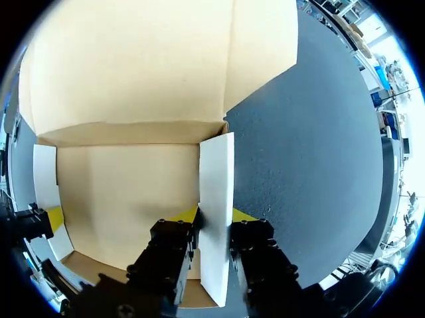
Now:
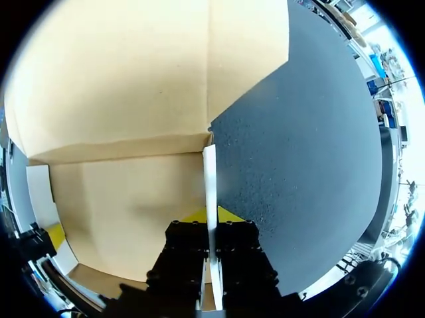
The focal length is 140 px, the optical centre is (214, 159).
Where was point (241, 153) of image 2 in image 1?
[250, 149]
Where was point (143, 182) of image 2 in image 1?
[152, 171]
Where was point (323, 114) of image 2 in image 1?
[328, 119]
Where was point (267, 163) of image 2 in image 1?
[274, 161]
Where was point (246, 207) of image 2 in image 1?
[252, 203]
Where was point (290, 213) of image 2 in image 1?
[294, 213]
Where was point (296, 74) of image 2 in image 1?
[304, 80]
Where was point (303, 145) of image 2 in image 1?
[309, 147]
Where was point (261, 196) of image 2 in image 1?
[267, 193]
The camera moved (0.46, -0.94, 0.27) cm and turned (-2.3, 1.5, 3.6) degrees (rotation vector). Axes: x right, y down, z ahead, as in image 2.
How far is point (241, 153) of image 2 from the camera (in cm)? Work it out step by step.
In image 1: (250, 149)
Lens distortion: small
Without the rotation = (250, 149) rotated by (2.3, -1.5, -3.6) degrees = (245, 141)
Parallax in y = 141 - 153 = -12 px
Pixels from centre = 141 - 159 = -18 px
Depth = (focal length * move down - pixels from centre * move ahead) / parallax = (140 * (-0.94) - (-18) * 0.27) / (-12) = (-131.6 - (-4.86)) / (-12) = -126.74 / (-12) = 10.6 cm
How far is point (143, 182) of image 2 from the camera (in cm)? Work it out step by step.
In image 1: (152, 171)
Lens distortion: too large to triangulate
Depth ~ 9.9 cm
